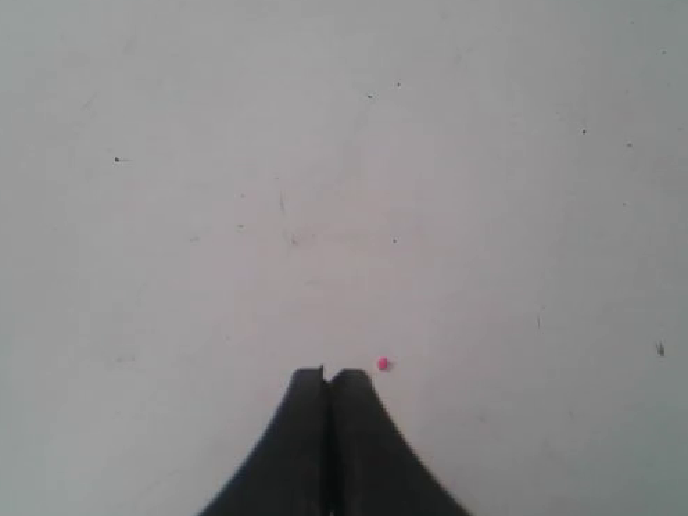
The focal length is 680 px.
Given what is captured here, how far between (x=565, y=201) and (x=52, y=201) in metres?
0.185

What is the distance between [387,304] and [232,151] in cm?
8.3

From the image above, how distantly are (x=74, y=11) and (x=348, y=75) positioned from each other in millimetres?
119

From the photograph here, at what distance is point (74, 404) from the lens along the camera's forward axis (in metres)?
0.194

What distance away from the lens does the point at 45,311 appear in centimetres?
20.9

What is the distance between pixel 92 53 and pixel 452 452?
20.5cm

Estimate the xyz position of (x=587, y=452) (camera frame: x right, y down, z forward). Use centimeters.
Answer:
(7.2, 5.7, 20.7)

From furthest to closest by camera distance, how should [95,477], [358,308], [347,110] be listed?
[347,110] → [358,308] → [95,477]

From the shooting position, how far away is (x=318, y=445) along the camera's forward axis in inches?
3.53

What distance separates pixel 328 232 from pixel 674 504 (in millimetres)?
132

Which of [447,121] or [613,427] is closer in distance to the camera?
[613,427]

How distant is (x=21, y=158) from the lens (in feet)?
0.786

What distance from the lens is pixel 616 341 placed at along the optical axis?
0.752 ft

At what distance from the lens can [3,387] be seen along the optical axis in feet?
0.639

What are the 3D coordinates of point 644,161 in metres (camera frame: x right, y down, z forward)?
(0.119, -0.038, 0.275)

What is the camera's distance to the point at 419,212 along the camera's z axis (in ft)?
0.813

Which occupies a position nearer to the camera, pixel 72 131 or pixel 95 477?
pixel 95 477

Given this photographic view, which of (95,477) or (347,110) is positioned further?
(347,110)

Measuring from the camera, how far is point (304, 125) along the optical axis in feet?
0.867

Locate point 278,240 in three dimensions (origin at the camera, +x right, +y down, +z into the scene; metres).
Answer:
(-0.023, -0.006, 0.234)

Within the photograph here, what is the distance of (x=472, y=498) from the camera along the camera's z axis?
0.642 feet

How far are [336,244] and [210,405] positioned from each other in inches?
2.75

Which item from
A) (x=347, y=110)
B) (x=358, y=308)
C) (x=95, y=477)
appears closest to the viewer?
(x=95, y=477)
